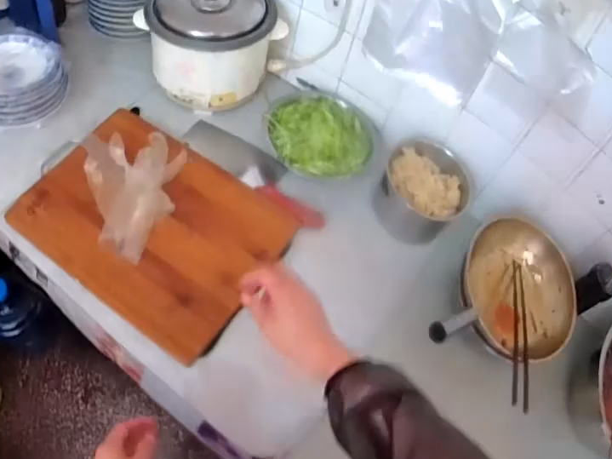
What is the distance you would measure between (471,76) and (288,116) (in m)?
0.34

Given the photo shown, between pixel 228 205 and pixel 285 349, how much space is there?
365 millimetres

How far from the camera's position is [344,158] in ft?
2.98

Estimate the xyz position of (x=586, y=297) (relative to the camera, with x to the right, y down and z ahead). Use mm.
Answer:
(490, 103, 795)

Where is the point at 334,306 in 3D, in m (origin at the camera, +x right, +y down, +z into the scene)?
(0.047, 0.120, 0.834)

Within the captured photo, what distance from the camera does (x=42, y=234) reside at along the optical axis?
0.71m

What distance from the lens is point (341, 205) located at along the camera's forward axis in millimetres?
889

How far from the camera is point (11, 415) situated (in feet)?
4.04

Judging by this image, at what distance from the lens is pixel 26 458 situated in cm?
119.0

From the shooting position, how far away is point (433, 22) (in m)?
0.73

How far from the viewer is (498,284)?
87.0 cm

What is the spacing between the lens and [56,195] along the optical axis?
75.1 cm

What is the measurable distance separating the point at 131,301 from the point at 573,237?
72.8 cm

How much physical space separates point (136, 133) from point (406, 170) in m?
0.46

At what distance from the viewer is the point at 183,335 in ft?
2.34

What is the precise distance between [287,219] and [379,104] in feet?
0.93

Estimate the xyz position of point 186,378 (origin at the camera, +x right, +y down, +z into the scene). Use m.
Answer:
(-0.163, 0.211, 0.706)
